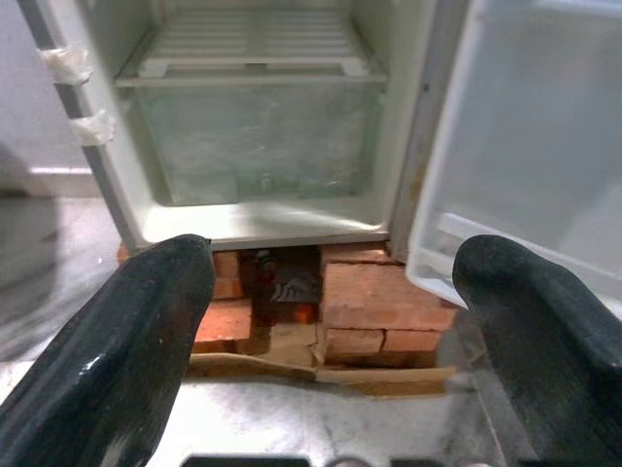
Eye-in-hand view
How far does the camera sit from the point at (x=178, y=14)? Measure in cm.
67.4
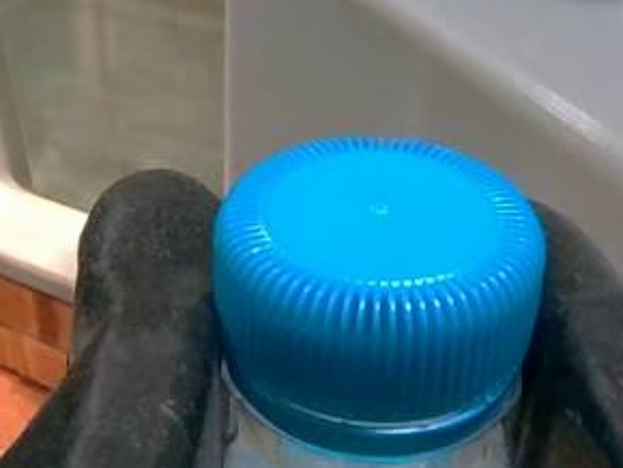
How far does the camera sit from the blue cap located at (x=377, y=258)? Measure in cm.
6.9
